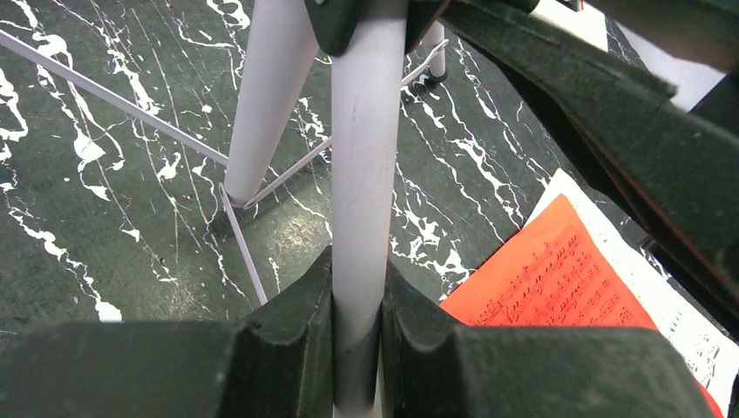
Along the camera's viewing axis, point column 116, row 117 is 249 millimeters out.
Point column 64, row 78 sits 243 millimeters from the camera.
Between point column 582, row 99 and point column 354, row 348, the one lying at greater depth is point column 354, row 348.
